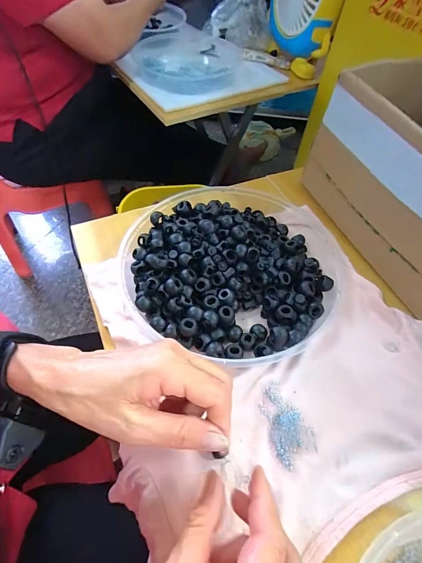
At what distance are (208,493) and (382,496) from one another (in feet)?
0.468

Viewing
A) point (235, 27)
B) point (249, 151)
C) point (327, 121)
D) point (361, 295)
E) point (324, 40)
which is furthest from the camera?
point (249, 151)

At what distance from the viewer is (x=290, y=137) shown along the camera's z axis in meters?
1.442

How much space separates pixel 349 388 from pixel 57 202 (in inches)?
30.68

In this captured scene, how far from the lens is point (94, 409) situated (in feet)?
0.621

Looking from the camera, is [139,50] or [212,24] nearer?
[139,50]

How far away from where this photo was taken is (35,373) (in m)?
0.207

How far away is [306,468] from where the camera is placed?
0.784 feet

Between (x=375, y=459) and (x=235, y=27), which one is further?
(x=235, y=27)

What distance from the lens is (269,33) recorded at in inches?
28.61

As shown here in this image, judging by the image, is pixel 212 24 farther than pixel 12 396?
Yes

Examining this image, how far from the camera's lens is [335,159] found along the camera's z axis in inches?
15.67

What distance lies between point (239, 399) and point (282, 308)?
96 mm

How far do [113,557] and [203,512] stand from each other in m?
0.215

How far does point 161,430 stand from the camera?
18.7 centimetres

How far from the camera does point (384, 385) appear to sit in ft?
0.933

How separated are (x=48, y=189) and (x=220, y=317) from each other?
658 millimetres

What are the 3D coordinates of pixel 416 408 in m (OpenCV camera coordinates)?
(0.186, 0.115, 0.271)

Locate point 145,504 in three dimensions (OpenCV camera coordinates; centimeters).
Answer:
(-4.9, 16.7, 22.4)

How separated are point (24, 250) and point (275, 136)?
119.8cm

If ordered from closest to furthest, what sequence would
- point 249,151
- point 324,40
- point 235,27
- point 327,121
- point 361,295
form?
point 361,295 < point 327,121 < point 324,40 < point 235,27 < point 249,151

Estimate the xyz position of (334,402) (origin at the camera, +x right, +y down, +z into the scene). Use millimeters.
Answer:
(113, 110, 273)

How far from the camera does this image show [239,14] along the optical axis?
70.1 cm
